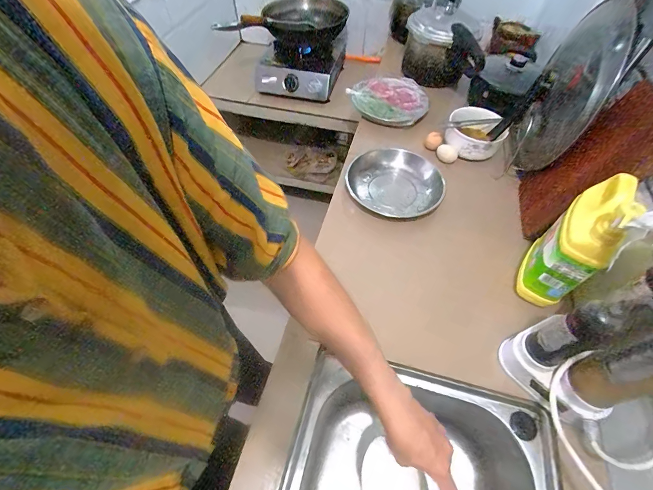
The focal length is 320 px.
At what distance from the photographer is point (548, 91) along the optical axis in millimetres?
672

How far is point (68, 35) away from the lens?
173mm

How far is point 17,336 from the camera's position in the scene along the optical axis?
0.159 m

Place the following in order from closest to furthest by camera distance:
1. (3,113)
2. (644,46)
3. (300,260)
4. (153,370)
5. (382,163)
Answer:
1. (3,113)
2. (153,370)
3. (300,260)
4. (644,46)
5. (382,163)

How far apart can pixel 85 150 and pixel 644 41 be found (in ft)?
2.646

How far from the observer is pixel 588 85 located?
0.576 meters

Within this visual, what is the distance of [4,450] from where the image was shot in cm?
15.8

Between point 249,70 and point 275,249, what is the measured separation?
1.426 meters

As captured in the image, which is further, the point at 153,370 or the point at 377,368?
the point at 377,368

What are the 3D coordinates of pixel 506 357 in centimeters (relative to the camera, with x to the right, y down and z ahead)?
(30.2, 18.9, 53.4)

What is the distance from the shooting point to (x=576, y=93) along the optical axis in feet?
2.016

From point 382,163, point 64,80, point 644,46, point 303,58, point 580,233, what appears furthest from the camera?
point 303,58

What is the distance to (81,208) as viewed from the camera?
7.34 inches

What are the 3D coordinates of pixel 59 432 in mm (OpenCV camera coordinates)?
(-151, 106, 181)

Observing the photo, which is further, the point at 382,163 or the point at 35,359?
the point at 382,163

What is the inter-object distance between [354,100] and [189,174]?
79.9 centimetres

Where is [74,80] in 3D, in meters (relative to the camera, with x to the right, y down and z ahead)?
(-0.141, -0.092, 0.178)

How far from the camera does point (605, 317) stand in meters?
0.378

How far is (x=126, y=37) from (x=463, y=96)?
1.044 m

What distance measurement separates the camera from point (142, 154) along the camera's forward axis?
0.217 meters

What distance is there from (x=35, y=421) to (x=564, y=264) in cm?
61.6

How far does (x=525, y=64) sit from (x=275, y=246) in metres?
0.933

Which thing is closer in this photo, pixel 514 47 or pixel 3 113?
pixel 3 113
